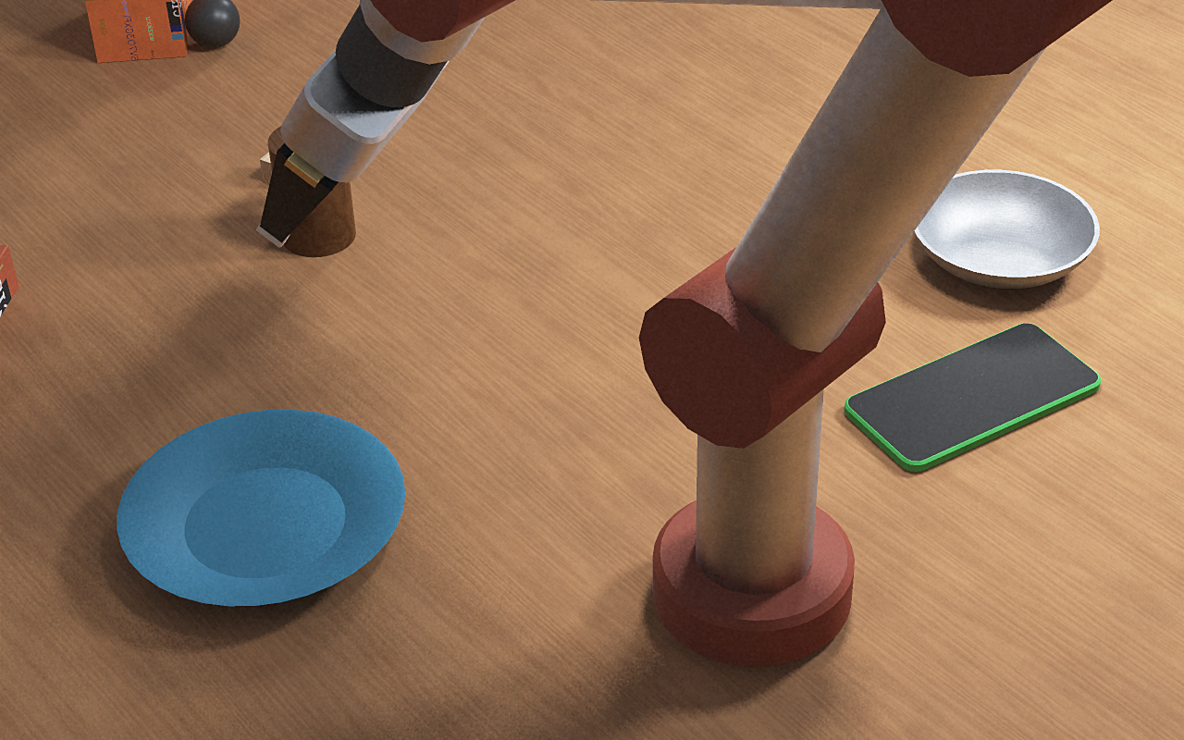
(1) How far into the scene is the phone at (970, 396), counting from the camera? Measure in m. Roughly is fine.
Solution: 1.2
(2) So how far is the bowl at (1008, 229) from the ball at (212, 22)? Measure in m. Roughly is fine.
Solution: 0.6
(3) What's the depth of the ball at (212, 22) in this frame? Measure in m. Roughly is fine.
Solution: 1.6
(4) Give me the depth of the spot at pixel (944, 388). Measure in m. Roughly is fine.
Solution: 1.2
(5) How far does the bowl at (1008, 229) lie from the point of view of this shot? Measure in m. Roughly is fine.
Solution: 1.4
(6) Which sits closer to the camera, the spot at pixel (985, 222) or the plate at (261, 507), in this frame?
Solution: plate at (261, 507)
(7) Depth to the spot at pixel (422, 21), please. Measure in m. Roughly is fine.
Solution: 1.0
